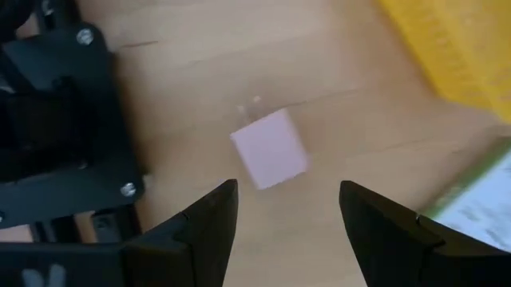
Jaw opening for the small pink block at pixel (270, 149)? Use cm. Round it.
4 cm
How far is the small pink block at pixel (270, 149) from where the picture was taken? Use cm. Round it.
17 cm
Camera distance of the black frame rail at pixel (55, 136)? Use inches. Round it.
6 in
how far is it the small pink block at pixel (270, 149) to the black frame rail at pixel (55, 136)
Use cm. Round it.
13 cm
